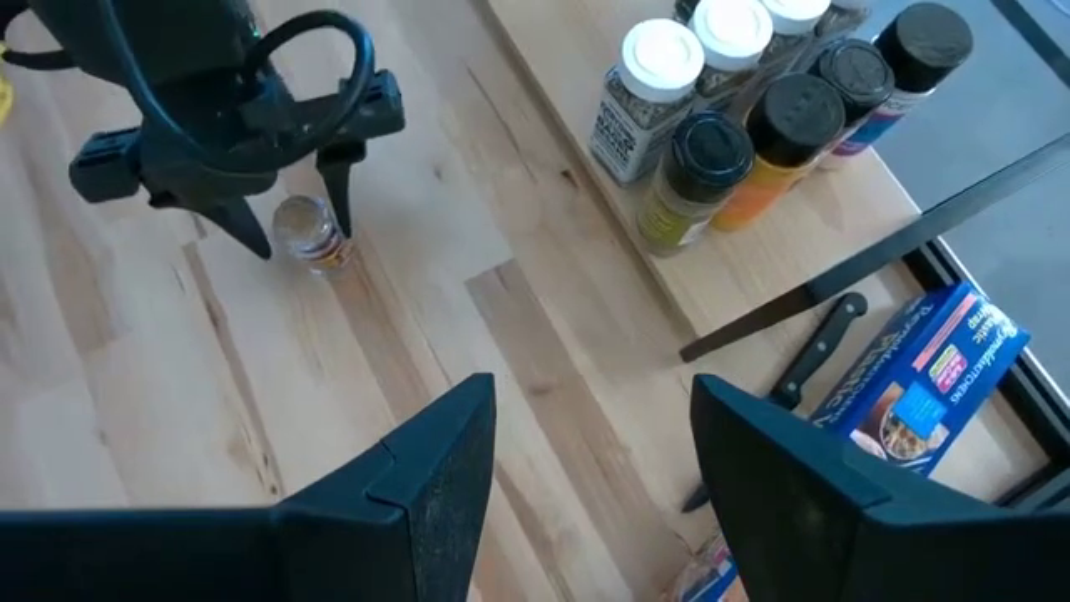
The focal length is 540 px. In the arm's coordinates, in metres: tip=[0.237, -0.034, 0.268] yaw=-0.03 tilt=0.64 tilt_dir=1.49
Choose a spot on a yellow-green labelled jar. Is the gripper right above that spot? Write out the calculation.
Yellow-green labelled jar: at (796, 116)
Going straight down, the gripper lands at: (545, 439)
Gap right in the image ≈ 0.123 m
Gap up in the image ≈ 0.157 m
Image right, in the arm's axes = (cos(yaw), sin(yaw)) = (cos(-0.03), sin(-0.03)) = (1.000, -0.030)
Image up, in the arm's axes = (-sin(yaw), cos(yaw)) = (0.030, 1.000)
Move = gap right · image right + gap up · image up = 0.123 · (1.000, -0.030) + 0.157 · (0.030, 1.000) = (0.128, 0.153) m
New position = tip + move = (0.237, -0.034) + (0.128, 0.153) = (0.365, 0.119) m
Distance to move = √(0.128² + 0.153²) = 0.199 m
Lined up (within 0.02 m)? 0.199 ≥ 0.02, so no
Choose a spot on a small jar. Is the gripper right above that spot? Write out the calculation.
Small jar: at (708, 159)
Going straight down, the gripper lands at: (545, 439)
Gap right in the image ≈ 0.077 m
Gap up in the image ≈ 0.133 m
Image right, in the arm's axes = (cos(yaw), sin(yaw)) = (cos(-0.03), sin(-0.03)) = (1.000, -0.030)
Image up, in the arm's axes = (-sin(yaw), cos(yaw)) = (0.030, 1.000)
Move = gap right · image right + gap up · image up = 0.077 · (1.000, -0.030) + 0.133 · (0.030, 1.000) = (0.081, 0.131) m
New position = tip + move = (0.237, -0.034) + (0.081, 0.131) = (0.318, 0.097) m
Distance to move = √(0.081² + 0.131²) = 0.154 m
Lined up (within 0.02 m)? 0.154 ≥ 0.02, so no
